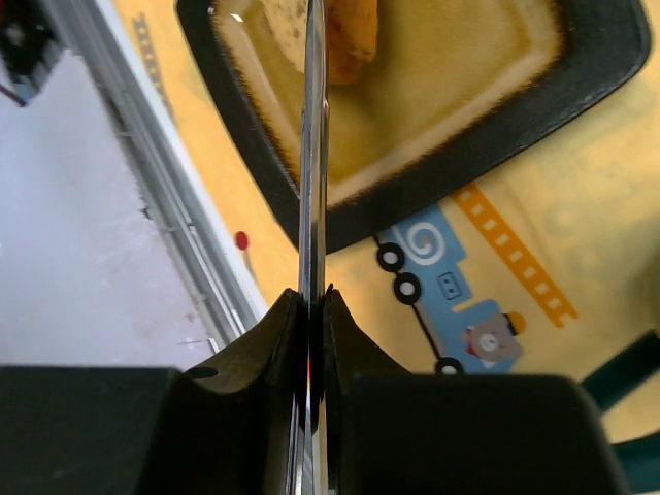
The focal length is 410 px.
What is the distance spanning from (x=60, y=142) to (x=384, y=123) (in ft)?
1.119

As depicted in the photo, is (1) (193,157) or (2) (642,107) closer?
(2) (642,107)

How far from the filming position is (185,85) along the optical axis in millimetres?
296

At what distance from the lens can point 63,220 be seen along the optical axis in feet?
1.362

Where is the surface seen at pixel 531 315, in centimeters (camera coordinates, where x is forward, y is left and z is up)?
(21.1, -10.6, -3.2)

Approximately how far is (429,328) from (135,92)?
29.1cm

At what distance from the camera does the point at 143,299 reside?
0.373 meters

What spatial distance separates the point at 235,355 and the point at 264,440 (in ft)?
0.068

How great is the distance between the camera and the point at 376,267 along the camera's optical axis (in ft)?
0.818

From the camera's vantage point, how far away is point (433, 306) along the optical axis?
23.6cm

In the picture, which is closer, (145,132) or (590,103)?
(590,103)

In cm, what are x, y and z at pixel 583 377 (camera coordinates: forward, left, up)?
(20.4, -12.9, -6.4)

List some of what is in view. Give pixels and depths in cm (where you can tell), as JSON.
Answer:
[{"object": "bread", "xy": [349, 31], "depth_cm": 19.9}, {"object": "utensil", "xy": [312, 155]}, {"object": "plate", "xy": [464, 113], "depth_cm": 19.7}]

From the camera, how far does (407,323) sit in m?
0.247

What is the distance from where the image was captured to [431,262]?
0.760 feet

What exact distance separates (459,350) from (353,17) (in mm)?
189

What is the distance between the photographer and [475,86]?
0.196 metres

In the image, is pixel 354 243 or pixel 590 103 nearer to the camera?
pixel 590 103
